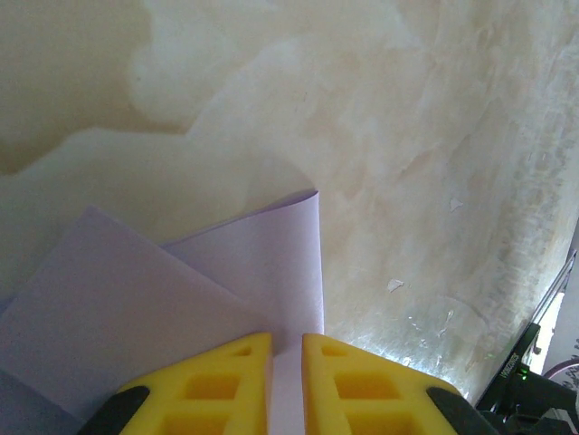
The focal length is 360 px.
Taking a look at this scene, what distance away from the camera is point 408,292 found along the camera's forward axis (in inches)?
5.91

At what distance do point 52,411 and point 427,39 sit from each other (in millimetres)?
133

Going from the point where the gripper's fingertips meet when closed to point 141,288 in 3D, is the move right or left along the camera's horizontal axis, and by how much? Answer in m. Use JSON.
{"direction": "left", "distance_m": 0.027}

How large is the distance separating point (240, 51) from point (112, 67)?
0.080 feet

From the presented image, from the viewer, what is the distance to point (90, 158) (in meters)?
0.055

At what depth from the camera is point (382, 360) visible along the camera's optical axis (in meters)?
0.075

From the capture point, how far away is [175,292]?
0.069 m

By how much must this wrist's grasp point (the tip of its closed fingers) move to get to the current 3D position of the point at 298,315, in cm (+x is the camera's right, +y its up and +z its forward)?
(0.3, 0.8, 0.6)

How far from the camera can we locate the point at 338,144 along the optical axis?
0.309 feet

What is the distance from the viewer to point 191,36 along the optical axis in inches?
2.38

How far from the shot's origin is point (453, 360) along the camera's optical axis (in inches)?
8.97

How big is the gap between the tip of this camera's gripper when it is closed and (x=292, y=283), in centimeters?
1.8

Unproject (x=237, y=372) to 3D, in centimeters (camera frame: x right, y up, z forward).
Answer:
(-0.9, -3.0, 7.0)

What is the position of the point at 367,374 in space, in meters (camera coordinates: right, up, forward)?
(0.017, -0.031, 0.071)

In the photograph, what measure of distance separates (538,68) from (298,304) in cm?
20.1

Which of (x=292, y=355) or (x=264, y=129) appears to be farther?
(x=292, y=355)

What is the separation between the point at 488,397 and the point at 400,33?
36.1cm

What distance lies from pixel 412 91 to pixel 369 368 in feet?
0.279

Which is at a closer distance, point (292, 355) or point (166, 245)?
point (166, 245)

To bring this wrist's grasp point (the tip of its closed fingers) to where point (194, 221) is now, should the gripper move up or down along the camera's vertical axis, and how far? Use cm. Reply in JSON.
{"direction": "up", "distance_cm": 3.4}

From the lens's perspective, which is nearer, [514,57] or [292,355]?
[292,355]

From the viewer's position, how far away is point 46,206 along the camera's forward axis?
0.052m

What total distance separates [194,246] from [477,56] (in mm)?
135

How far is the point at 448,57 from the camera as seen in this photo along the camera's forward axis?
123 mm

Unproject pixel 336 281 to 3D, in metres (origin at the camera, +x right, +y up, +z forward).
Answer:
(0.016, -0.019, 0.110)

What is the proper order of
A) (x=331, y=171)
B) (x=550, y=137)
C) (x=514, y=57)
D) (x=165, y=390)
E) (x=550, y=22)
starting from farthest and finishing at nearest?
(x=550, y=137) → (x=550, y=22) → (x=514, y=57) → (x=331, y=171) → (x=165, y=390)

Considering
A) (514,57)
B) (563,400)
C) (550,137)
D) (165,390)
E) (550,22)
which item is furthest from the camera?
(563,400)
